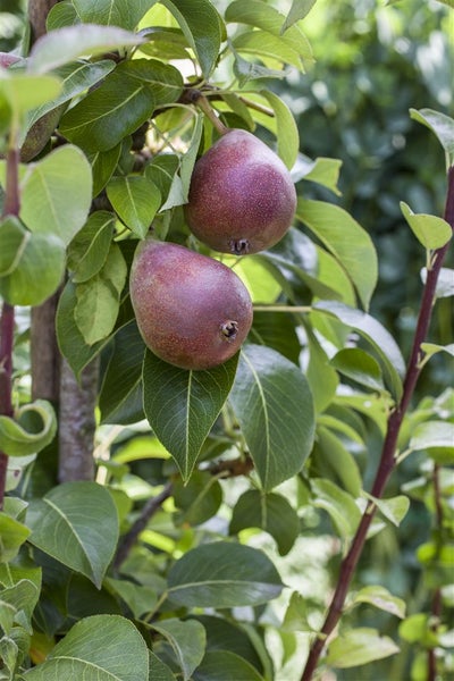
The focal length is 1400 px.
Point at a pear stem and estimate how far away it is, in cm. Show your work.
Position in the image: (209, 111)
Edges: (193, 90), (225, 133)
Span in the image = √((225 - 193)² + (133 - 90)²) = 54 px
Physical span ≈ 3.0 cm
Depth = focal length · physical span / span in the image = 1400 · 3.0 / 54 = 77.8 cm
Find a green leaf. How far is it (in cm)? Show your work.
Position in the image: (274, 413)
Edges: (259, 345), (285, 479)
Span in the image = √((285 - 259)² + (479 - 345)²) = 136 px
Physical span ≈ 8.0 cm
Depth = focal length · physical span / span in the image = 1400 · 8.0 / 136 = 82.4 cm
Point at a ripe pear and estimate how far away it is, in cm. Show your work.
Position in the image: (187, 305)
Edges: (137, 246), (232, 355)
Span in the image = √((232 - 137)² + (355 - 246)²) = 145 px
Physical span ≈ 7.2 cm
Depth = focal length · physical span / span in the image = 1400 · 7.2 / 145 = 69.5 cm
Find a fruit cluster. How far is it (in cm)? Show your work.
Position in the image: (202, 284)
Edges: (166, 361), (259, 141)
Span in the image = √((259 - 166)² + (361 - 141)²) = 239 px
Physical span ≈ 12.3 cm
Depth = focal length · physical span / span in the image = 1400 · 12.3 / 239 = 72.1 cm
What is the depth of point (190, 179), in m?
0.731
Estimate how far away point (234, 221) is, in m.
0.723
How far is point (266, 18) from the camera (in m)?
0.799
